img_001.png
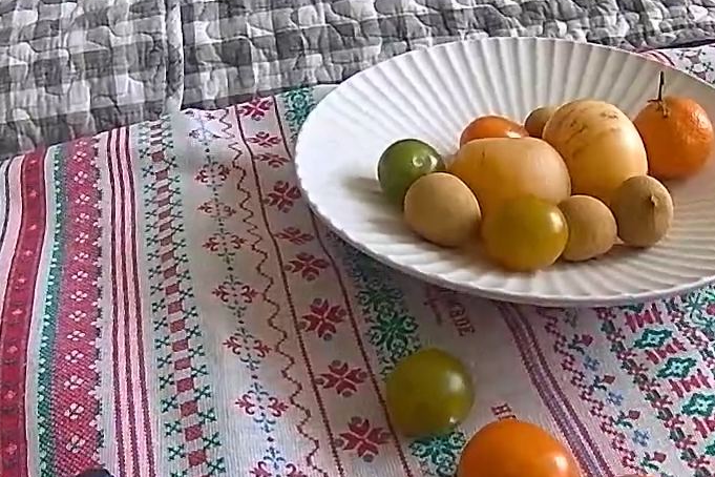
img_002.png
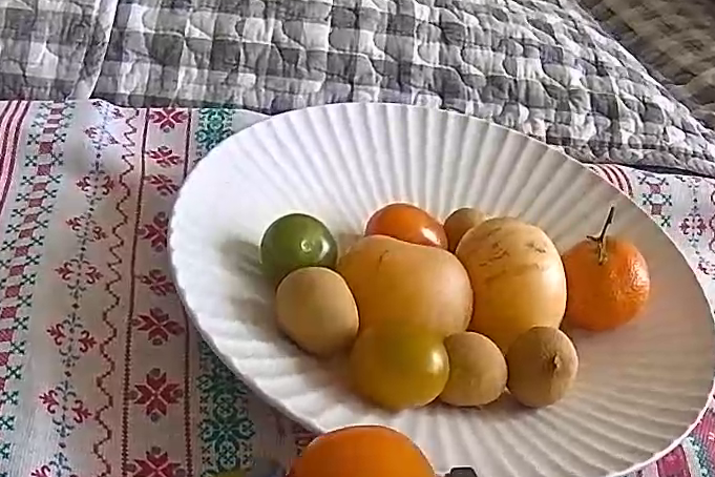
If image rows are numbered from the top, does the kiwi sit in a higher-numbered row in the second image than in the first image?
Yes.
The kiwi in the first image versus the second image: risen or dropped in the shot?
Risen.
